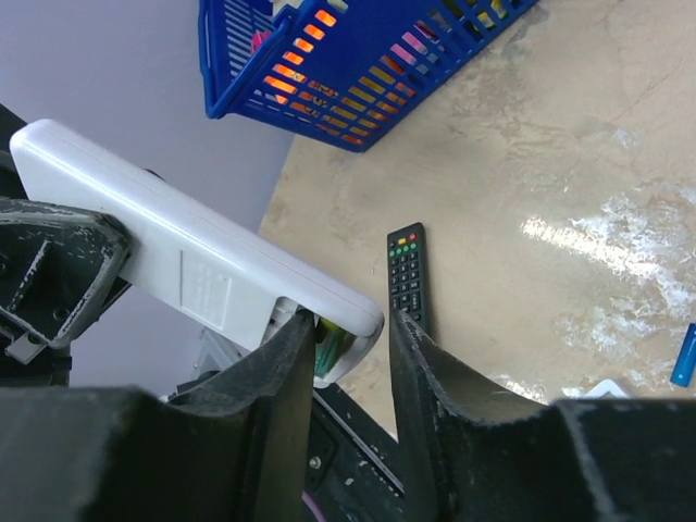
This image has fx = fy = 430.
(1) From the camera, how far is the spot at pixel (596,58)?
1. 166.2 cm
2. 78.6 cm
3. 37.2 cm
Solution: 3
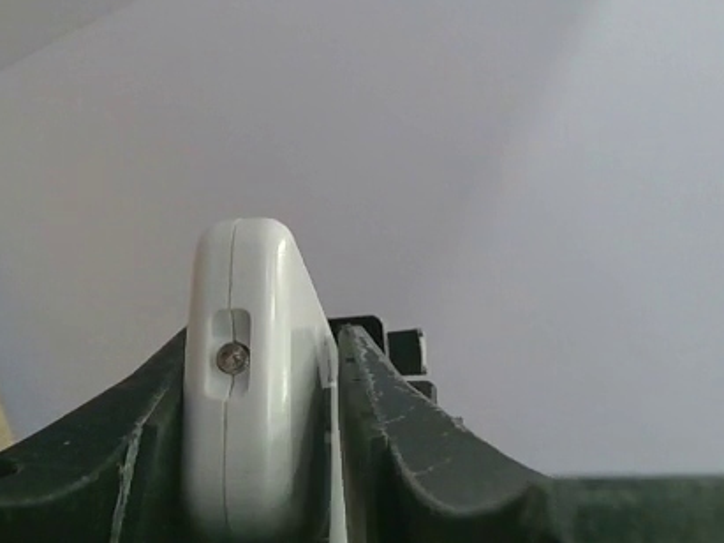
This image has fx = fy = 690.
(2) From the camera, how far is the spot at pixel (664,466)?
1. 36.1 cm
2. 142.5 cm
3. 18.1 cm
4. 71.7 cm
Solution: 4
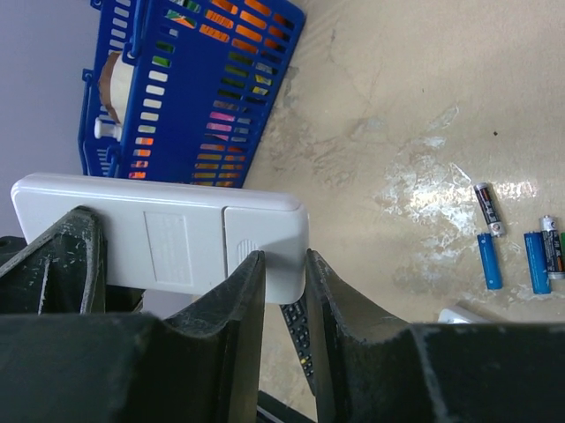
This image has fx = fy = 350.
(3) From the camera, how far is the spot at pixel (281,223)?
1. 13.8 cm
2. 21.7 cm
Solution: 1
